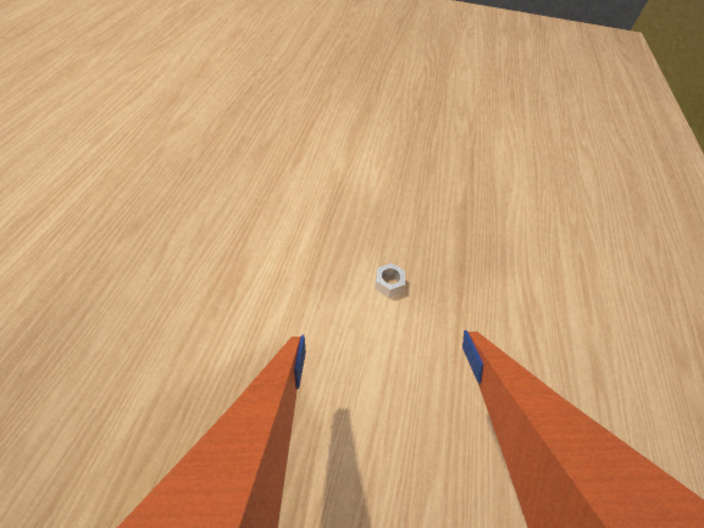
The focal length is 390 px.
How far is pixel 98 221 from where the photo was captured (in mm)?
242

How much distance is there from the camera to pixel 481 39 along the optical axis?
427 millimetres

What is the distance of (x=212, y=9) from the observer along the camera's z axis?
1.400ft

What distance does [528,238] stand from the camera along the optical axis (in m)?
0.256

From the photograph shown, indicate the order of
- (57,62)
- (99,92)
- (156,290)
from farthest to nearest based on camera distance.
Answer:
(57,62), (99,92), (156,290)

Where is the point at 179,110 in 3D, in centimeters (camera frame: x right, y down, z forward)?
(-13.8, -12.3, 31.4)

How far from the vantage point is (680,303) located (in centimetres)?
23.3

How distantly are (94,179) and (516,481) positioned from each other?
0.290 metres

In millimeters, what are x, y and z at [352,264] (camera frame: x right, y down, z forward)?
(0, 0, 235)

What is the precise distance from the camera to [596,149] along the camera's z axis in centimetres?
31.9

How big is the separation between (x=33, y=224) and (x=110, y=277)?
0.067 meters

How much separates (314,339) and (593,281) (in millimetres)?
174

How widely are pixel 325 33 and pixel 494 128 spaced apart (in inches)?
8.42

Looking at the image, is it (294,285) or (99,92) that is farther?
(99,92)

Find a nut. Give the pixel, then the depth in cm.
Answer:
[392, 273], 22.8 cm

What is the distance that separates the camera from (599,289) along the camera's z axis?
0.235m

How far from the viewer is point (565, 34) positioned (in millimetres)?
449

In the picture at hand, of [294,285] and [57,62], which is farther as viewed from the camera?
[57,62]
